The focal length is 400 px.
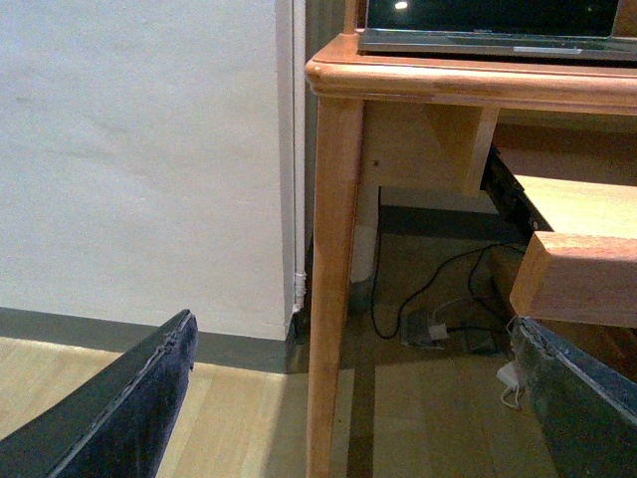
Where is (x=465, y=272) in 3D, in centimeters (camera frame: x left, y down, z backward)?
(-50.9, 9.7, -137.0)

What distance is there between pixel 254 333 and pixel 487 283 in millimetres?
821

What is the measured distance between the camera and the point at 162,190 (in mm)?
734

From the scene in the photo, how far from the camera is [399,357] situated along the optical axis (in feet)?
3.404

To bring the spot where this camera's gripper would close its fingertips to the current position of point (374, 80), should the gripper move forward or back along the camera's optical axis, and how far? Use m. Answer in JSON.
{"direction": "forward", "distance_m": 0.198}

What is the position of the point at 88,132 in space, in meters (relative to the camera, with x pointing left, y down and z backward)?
(0.401, -0.194, -0.687)

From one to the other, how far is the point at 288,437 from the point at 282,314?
259 millimetres

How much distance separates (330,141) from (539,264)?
198 mm

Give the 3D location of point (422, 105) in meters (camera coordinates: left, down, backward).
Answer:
(-0.099, -0.132, -0.375)

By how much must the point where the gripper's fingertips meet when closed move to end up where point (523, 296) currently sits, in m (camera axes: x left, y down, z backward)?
(-0.107, 0.008, -0.121)

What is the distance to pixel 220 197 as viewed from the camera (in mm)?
732

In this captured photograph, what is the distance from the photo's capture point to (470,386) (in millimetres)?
965

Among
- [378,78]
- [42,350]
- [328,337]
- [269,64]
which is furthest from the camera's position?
[42,350]

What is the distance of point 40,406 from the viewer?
874mm

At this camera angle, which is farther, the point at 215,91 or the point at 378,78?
the point at 215,91

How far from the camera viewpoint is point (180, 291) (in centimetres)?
86.1

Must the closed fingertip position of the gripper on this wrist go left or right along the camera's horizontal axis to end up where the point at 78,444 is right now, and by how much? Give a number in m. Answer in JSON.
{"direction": "left", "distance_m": 0.045}

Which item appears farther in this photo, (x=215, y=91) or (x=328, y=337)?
(x=215, y=91)

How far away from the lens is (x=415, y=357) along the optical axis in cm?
103.9

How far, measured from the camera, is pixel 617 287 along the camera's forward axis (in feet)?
0.662

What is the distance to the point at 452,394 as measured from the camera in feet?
3.096

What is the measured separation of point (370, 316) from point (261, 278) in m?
0.460

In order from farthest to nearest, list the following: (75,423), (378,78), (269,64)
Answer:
(269,64) → (378,78) → (75,423)

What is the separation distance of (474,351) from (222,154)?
0.821m

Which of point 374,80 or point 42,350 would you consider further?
point 42,350

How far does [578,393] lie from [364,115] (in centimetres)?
32.9

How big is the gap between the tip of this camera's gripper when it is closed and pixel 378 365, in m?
0.963
